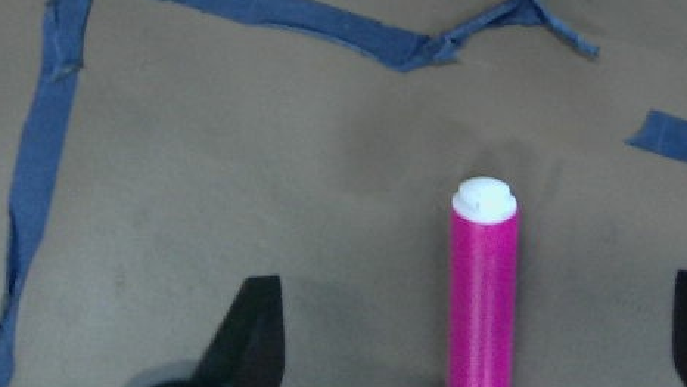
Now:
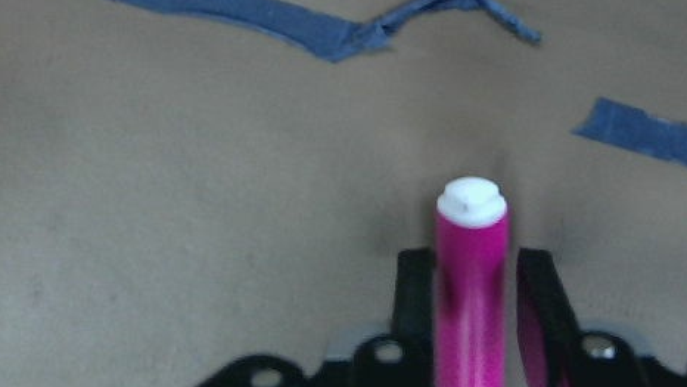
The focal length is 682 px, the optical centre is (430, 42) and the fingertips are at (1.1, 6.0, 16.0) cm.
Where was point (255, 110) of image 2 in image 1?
[329, 115]
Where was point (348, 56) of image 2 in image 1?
[417, 67]
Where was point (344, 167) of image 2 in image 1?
[408, 171]
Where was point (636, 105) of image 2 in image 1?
out of view
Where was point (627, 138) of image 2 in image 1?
[677, 149]
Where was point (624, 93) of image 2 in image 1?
[676, 107]
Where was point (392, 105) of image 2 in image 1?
[456, 113]
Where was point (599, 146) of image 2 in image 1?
[650, 156]
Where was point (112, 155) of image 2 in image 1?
[196, 156]
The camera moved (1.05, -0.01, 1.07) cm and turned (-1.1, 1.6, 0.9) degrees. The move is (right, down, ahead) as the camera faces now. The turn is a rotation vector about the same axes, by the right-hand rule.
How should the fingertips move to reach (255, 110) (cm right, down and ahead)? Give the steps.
Match in image 1: (329, 115)
Lens distortion: small
Corrected for the turn = (329, 115) rotated by (1.1, -1.6, -0.9) degrees = (311, 104)
Disparity in x = 311 - 255 = 56 px
Pixels from centre = 311 - 430 = -119 px
Depth = (focal length × move right - pixels from centre × move ahead) / disparity = (682 × 1.05 - (-119) × 1.07) / 56 = (716.1 - (-127.33)) / 56 = 843.43 / 56 = 15.1 cm
Right of the camera = (x - centre x) × depth / focal length = (255 - 430) × 15.1 / 682 = -3.9 cm
Down from the camera = (y - centre y) × depth / focal length = (110 - 42) × 15.1 / 682 = 1.5 cm
From the fingertips = (right, down, depth) - fingertips = (-3.9, 1.5, 15.1) - (1.1, 6.0, 16.0) = (-5.0, -4.5, -0.9) cm
Between the fingers? no
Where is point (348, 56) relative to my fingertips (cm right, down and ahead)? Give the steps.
Match in image 1: (417, 67)
Lens distortion: small
Corrected for the turn = (417, 67) rotated by (1.1, -1.6, -0.9) degrees = (398, 54)
Disparity in x = 398 - 348 = 50 px
Pixels from centre = 398 - 430 = -32 px
Depth = (focal length × move right - pixels from centre × move ahead) / disparity = (682 × 1.05 - (-32) × 1.07) / 50 = (716.1 - (-34.24)) / 50 = 750.34 / 50 = 15.0 cm
Right of the camera = (x - centre x) × depth / focal length = (348 - 430) × 15.0 / 682 = -1.8 cm
Down from the camera = (y - centre y) × depth / focal length = (56 - 42) × 15.0 / 682 = 0.3 cm
From the fingertips = (right, down, depth) - fingertips = (-1.8, 0.3, 15.0) - (1.1, 6.0, 16.0) = (-2.9, -5.7, -1.0) cm
Between the fingers? no
